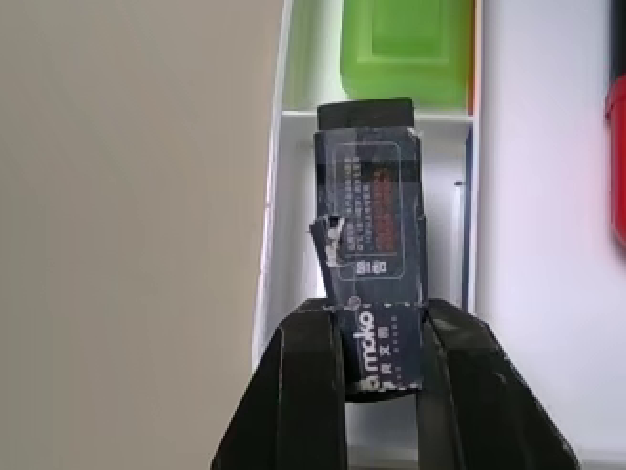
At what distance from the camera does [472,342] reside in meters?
0.102

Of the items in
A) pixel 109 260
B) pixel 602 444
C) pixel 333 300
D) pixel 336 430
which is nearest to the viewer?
pixel 336 430

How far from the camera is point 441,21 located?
148 mm

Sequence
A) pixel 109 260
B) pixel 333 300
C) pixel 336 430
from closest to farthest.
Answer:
pixel 336 430 < pixel 333 300 < pixel 109 260

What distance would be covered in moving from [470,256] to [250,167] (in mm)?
48

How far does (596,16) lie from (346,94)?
53 mm

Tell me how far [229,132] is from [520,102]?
0.193 feet

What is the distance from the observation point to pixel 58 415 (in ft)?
0.478

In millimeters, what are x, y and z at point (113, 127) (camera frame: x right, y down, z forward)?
(-42, -23, 160)

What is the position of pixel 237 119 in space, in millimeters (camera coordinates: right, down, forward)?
(-16, -24, 158)

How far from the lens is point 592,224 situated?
14.3 cm

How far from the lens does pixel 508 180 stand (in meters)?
0.146

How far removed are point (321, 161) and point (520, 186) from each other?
2.00 inches

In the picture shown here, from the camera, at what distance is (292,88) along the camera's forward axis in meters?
0.154

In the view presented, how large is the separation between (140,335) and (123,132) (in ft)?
0.141

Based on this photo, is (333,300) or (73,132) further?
(73,132)

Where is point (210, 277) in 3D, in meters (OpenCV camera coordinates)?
(-0.020, 0.009, 0.150)

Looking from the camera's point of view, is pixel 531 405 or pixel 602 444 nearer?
pixel 531 405

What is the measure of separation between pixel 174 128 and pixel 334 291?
6.5cm

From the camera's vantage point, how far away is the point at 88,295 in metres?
0.151

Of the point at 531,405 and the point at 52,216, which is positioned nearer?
the point at 531,405

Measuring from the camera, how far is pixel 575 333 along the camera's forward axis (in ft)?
0.455

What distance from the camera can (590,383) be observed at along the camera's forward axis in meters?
0.136
